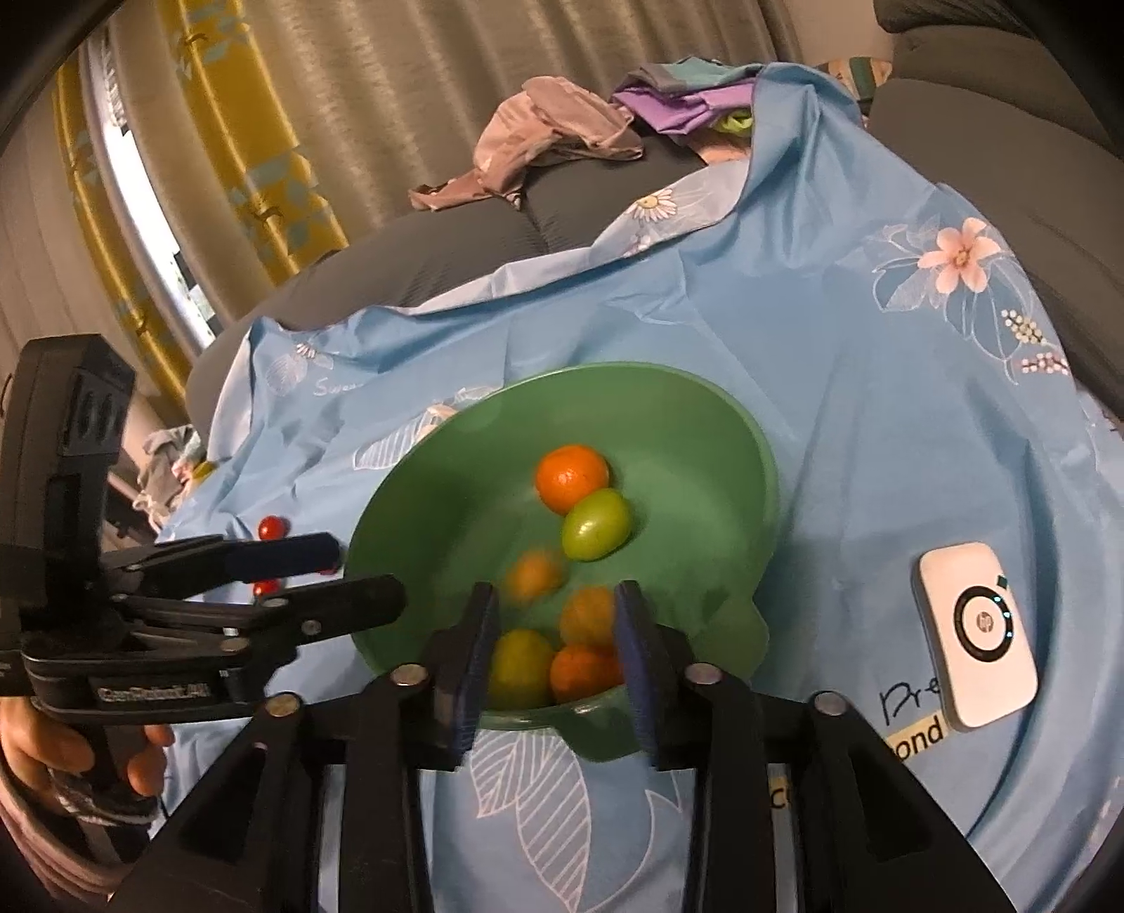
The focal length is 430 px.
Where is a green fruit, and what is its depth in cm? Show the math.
Pixel: (598, 524)
Opposite edges: (562, 547), (628, 505)
Apparent size = √((628 - 562)² + (547 - 505)²) = 78 px
Physical size ≈ 4.3 cm
Depth = focal length × physical size / apparent size = 430 × 4.3 / 78 = 23.7 cm
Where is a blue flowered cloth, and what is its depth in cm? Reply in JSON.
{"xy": [884, 334], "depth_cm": 30.9}
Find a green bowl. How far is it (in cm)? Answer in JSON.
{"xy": [450, 518], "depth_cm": 26.8}
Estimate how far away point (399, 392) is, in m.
0.515
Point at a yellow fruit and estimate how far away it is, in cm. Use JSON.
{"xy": [520, 661], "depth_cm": 18.0}
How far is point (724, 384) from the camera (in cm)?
31.8
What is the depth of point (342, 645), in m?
0.259
